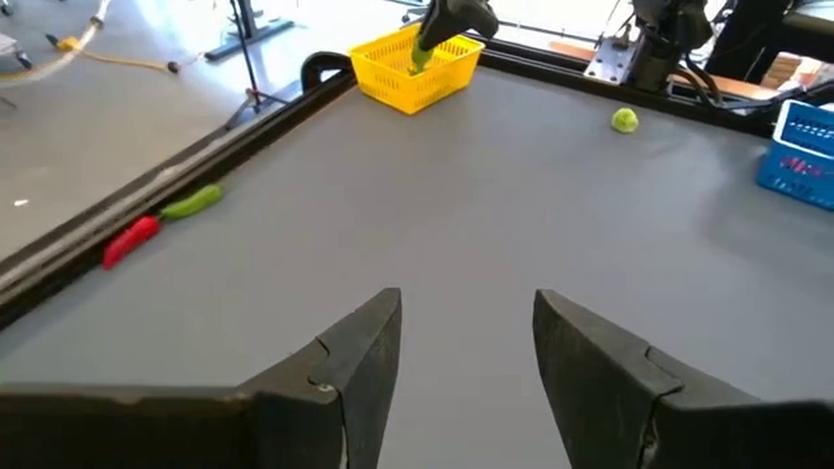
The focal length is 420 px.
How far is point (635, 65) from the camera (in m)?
0.561
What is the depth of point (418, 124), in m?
0.510
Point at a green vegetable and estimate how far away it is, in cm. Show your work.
Position in the image: (206, 196)
Edge pixels: (166, 216), (222, 189)
Span in pixels = √((222 − 166)² + (216 − 189)²) = 62 px
Actual span ≈ 5.3 cm
Depth = focal length × actual span / span in pixels = 420 × 5.3 / 62 = 35.9 cm
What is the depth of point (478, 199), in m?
0.416
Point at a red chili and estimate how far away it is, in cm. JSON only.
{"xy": [143, 229], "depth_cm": 35.0}
